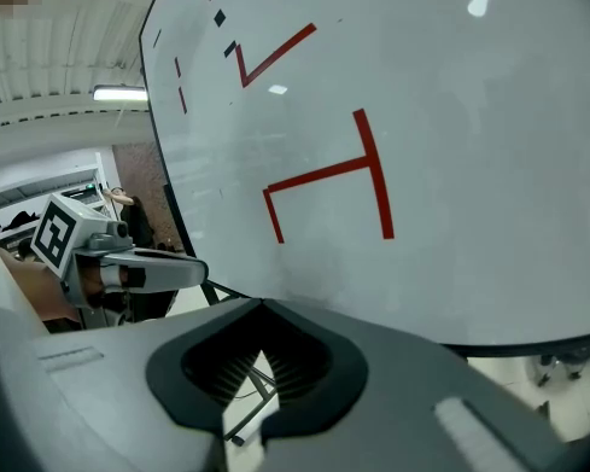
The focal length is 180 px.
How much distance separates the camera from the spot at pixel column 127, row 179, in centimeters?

274.5

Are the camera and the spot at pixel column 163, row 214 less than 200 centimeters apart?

no

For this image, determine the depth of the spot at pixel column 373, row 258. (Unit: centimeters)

19.3

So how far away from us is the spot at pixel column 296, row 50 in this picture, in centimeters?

13.1

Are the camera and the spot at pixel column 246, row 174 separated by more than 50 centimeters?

no

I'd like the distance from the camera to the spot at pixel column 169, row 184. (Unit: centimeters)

43.0

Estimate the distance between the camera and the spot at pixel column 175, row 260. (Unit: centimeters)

16.4

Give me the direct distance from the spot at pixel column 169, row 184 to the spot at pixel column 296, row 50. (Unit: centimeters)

47.5

